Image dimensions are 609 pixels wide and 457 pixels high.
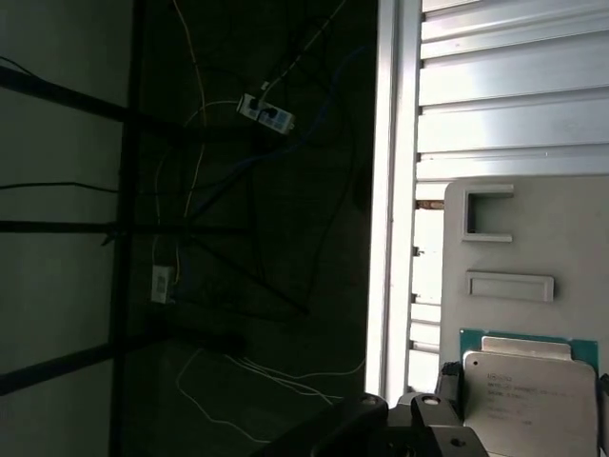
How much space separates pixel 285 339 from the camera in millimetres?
1123

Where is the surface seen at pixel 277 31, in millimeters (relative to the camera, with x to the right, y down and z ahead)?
(-79, -636, 1169)

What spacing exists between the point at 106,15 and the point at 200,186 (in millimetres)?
695

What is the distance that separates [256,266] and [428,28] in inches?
37.65

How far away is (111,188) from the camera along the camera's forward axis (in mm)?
1369

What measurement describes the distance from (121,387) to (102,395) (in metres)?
0.066

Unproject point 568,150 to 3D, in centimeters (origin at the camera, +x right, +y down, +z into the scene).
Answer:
(15.7, -5.0, 22.1)

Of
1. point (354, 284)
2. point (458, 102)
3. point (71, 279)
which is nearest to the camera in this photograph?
point (458, 102)

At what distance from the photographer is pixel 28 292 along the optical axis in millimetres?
1135

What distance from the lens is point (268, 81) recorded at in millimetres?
1169

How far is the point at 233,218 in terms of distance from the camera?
1.210m

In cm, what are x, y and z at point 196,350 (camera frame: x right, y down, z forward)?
(-35.9, 38.9, 127.1)

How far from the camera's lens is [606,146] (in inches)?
8.45

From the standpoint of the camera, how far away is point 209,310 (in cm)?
124.4

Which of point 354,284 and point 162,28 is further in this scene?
point 162,28

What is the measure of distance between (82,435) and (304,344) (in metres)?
0.899

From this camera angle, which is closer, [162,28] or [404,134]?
[404,134]

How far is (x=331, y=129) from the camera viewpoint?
107.4 cm

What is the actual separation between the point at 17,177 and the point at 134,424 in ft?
3.086

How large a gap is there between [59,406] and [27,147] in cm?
84.1

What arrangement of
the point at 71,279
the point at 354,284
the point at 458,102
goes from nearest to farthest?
the point at 458,102 → the point at 354,284 → the point at 71,279

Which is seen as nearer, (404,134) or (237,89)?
(404,134)

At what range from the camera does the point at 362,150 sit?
1034 mm
